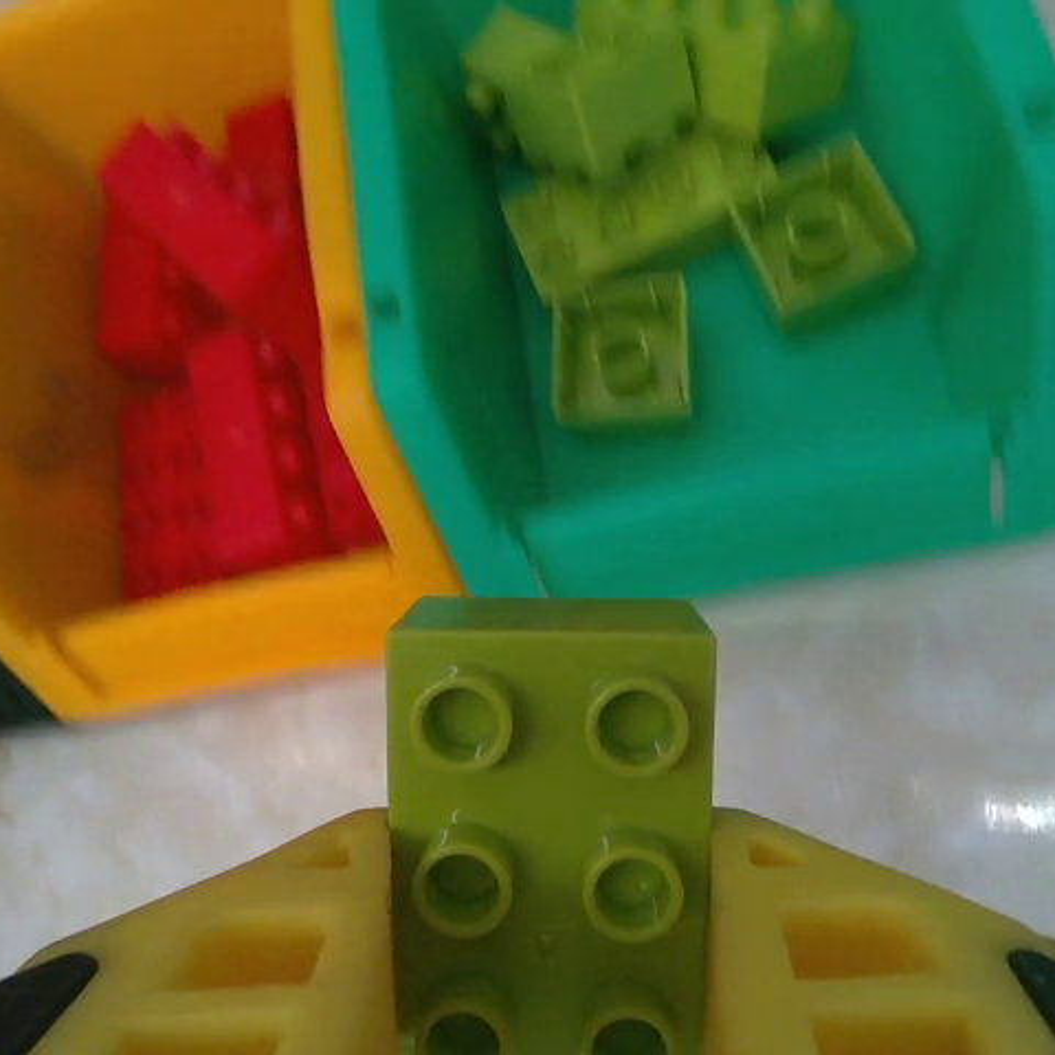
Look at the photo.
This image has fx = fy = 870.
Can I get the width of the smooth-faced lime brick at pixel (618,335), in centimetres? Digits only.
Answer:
3.2
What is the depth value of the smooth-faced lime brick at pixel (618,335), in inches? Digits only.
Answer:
8.2
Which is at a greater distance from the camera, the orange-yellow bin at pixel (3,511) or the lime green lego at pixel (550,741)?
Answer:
orange-yellow bin
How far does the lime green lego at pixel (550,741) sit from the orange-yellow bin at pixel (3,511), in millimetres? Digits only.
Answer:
184
